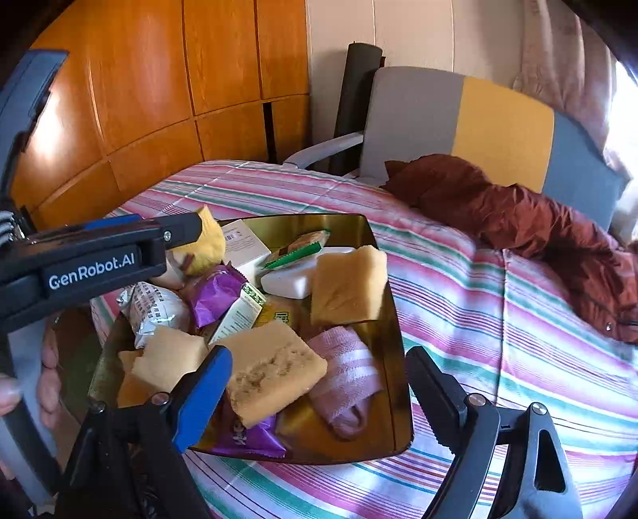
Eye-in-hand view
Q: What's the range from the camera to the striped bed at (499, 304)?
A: About 25.4 centimeters.
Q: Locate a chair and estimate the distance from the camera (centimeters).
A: (459, 128), 65.7 centimeters
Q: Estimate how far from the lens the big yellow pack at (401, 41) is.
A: I don't see any big yellow pack in this image.
